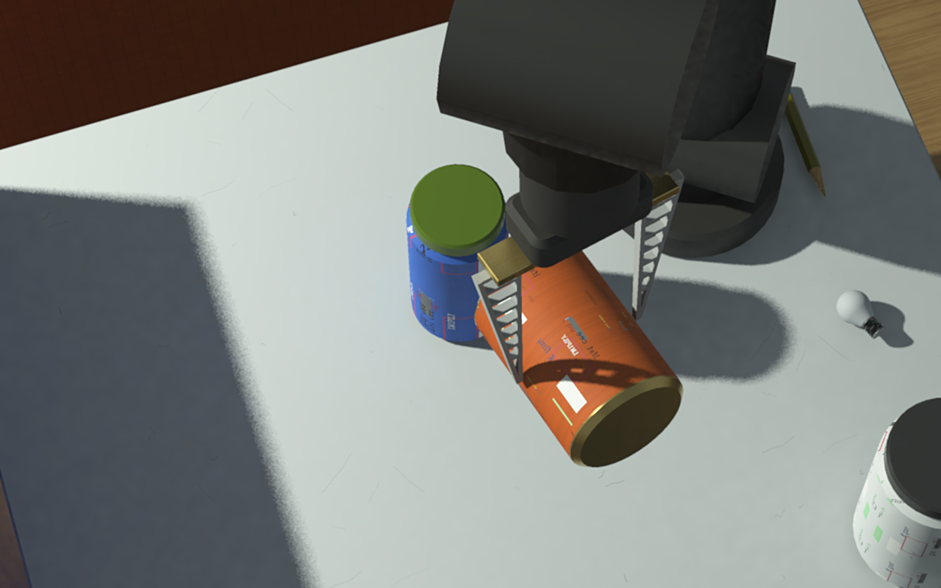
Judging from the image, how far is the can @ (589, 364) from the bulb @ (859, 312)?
1.5 ft
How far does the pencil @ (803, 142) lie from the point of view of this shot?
6.3 ft
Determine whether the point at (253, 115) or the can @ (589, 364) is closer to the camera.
the can @ (589, 364)
